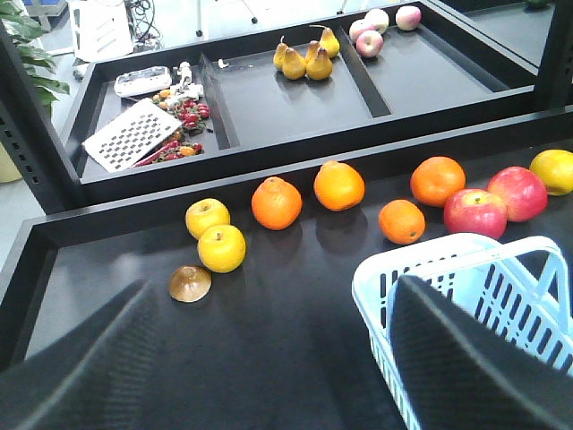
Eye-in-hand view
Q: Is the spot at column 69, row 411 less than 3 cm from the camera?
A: nope
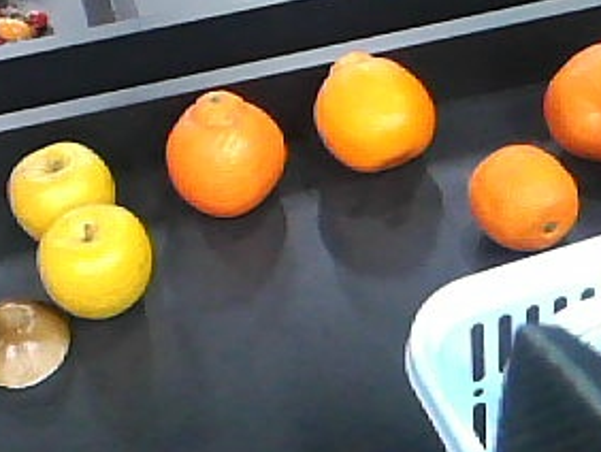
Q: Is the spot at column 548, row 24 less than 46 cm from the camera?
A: nope
